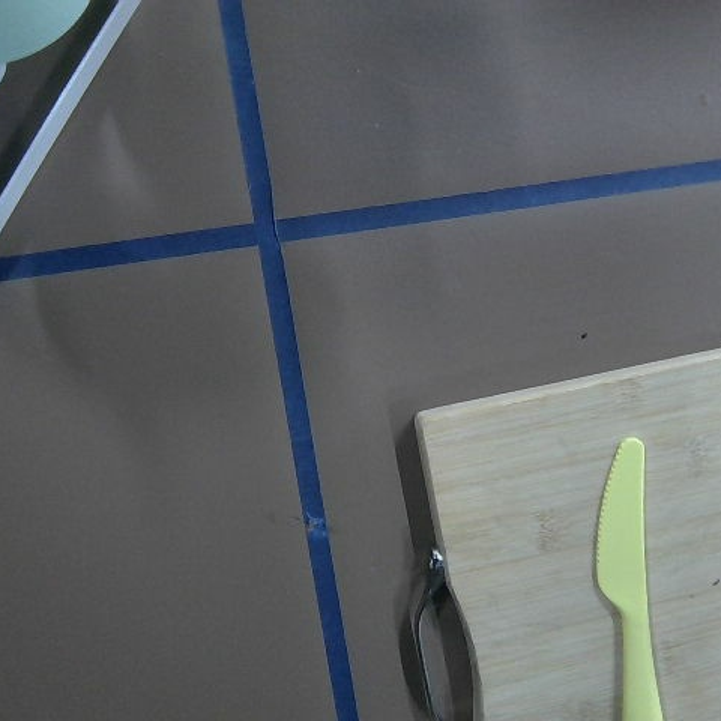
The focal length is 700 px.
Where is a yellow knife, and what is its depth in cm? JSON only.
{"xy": [621, 541], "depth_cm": 32.2}
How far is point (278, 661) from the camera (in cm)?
32.4
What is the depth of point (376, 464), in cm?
32.1
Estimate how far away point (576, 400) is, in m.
0.315
